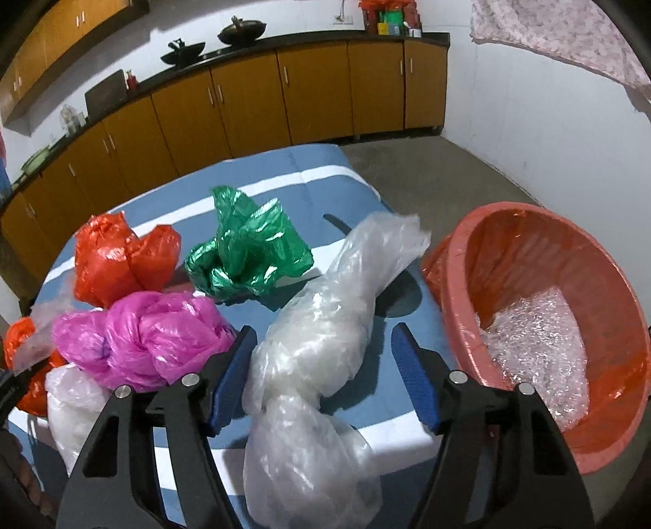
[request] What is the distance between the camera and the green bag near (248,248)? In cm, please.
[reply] 14.4 cm
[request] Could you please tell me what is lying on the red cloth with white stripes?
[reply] The striped cloth is actually blue and white, and several crumpled plastic bags are lying on it.
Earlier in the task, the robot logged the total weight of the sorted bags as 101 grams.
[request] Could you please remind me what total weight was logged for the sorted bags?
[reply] The logged total weight was 101 grams.
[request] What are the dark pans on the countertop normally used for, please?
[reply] Cooking food
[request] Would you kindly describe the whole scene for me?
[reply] Crumpled plastic bags in orange, green, magenta and clear lie on a blue and white striped surface, with a reddish bin holding clear plastic to the right. Brown kitchen cabinets with a dark countertop run along the walls behind. Dark gripper jaws with blue pads reach in from the bottom of the view.
